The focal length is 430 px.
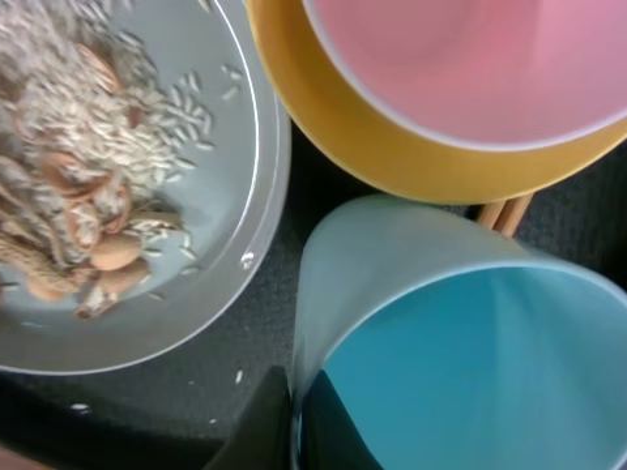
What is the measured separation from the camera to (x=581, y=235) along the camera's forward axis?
0.595ft

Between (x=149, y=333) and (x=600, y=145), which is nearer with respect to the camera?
(x=600, y=145)

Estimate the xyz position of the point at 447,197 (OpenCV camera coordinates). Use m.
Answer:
(0.039, -0.011, 0.125)

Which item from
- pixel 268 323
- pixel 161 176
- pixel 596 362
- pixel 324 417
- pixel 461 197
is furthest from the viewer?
pixel 268 323

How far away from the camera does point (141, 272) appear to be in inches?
6.53

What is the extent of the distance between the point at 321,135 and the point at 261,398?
7.0 cm

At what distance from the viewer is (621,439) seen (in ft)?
0.314

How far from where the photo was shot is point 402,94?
7.5 centimetres

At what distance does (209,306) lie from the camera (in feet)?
0.534

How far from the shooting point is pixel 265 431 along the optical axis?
0.064 metres

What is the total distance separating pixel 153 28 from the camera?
0.138 m

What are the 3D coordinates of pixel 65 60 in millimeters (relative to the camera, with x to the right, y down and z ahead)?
(-82, -58, 134)

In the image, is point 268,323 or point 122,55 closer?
point 122,55

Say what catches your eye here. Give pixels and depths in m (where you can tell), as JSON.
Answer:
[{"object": "pink cup", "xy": [489, 59]}, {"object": "yellow bowl", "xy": [399, 149], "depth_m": 0.126}, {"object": "light blue cup", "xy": [489, 366]}]

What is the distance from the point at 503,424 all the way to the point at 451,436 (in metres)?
0.014

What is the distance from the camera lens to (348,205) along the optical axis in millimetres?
163

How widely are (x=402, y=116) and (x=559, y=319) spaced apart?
7.3 cm
